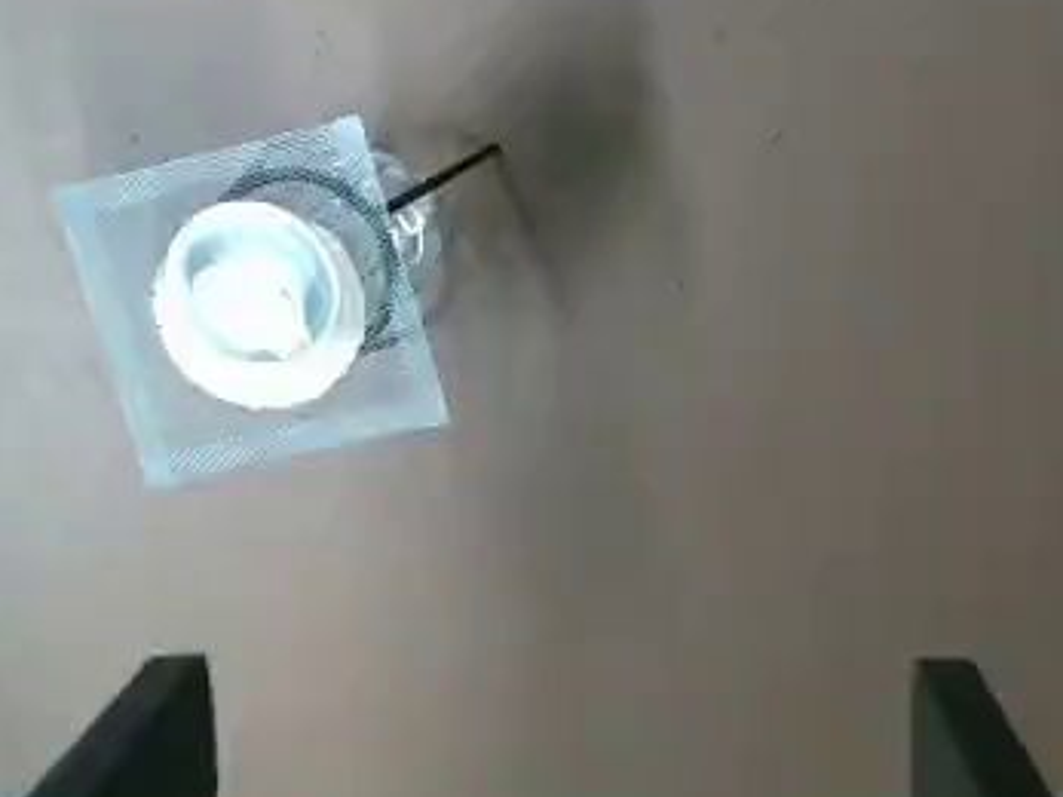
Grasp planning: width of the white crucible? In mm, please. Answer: 84 mm.
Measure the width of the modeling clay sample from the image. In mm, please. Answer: 84 mm.
